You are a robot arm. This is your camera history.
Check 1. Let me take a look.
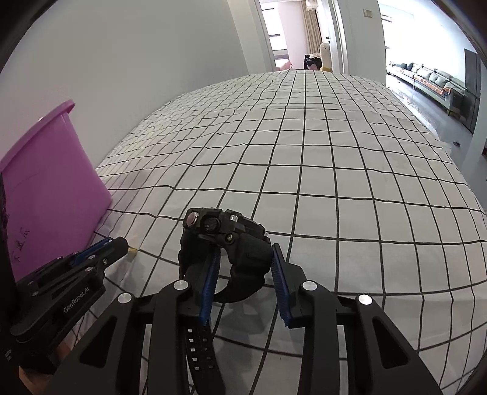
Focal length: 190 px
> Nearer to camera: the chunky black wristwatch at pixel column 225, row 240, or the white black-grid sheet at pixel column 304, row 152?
chunky black wristwatch
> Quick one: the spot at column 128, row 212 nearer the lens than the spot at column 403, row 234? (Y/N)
N
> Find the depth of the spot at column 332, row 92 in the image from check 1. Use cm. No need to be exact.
38
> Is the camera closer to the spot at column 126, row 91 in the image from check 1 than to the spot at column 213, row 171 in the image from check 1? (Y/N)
N
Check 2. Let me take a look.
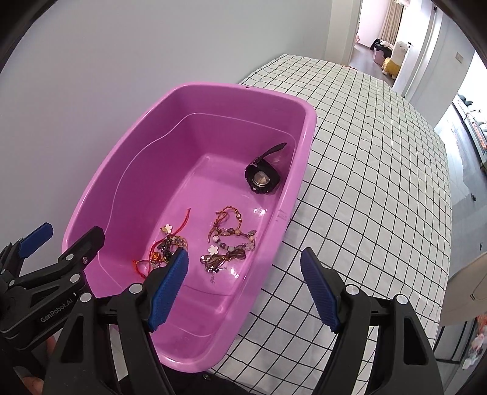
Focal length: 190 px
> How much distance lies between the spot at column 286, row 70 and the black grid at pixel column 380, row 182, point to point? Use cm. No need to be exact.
56
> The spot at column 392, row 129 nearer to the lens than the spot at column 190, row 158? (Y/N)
N
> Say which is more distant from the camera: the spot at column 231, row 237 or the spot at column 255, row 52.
spot at column 255, row 52
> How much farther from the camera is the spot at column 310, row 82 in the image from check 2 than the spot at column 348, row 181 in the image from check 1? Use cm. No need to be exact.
38
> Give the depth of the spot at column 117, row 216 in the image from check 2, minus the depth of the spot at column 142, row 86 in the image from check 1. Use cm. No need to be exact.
-31
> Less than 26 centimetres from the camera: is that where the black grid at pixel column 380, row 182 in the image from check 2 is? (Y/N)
N
